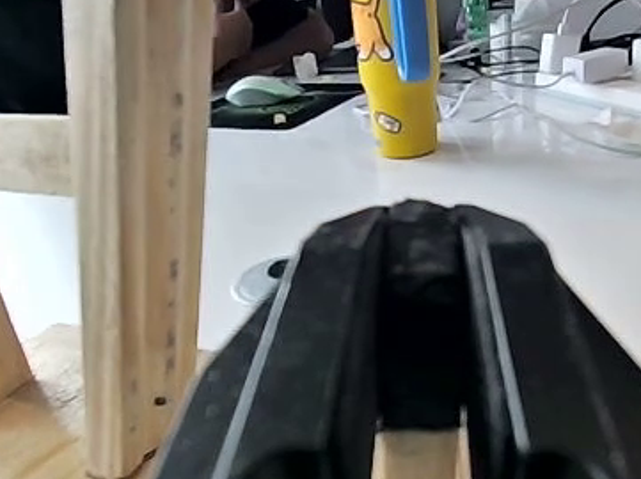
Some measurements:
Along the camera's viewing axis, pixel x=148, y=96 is 14.4 centimeters out.
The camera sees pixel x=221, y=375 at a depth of 6.5 centimeters.
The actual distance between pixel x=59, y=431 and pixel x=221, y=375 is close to 17.9 centimeters.
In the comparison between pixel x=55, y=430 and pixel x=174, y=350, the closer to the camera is pixel x=174, y=350.
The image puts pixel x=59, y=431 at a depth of 21.6 centimeters.
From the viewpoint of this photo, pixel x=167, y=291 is 17.0 centimeters away.
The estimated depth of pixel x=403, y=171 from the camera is 47.3 centimeters.
